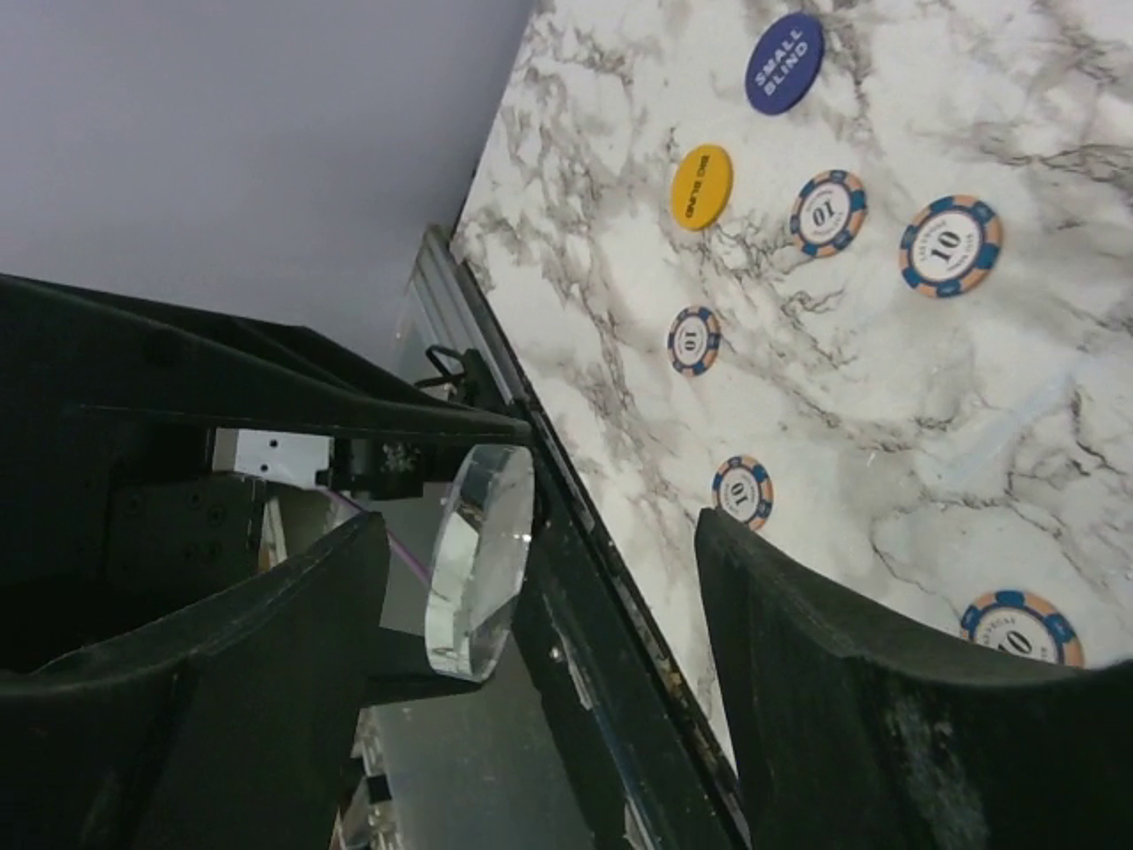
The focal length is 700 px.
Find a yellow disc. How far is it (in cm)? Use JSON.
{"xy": [701, 185], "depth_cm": 39.3}
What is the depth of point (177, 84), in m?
0.58
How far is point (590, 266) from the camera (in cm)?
49.1
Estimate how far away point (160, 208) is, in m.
0.65
